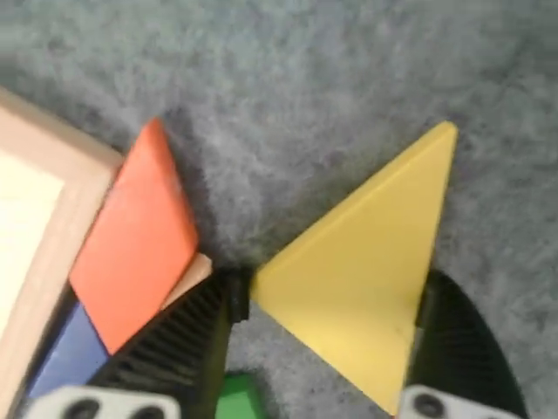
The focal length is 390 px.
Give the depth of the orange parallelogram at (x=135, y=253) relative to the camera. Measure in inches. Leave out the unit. 4.2
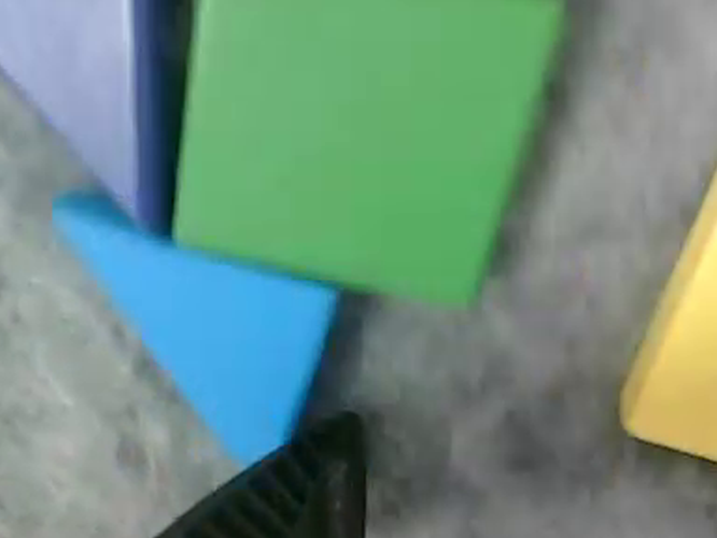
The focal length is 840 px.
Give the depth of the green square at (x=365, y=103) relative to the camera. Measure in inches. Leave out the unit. 3.6
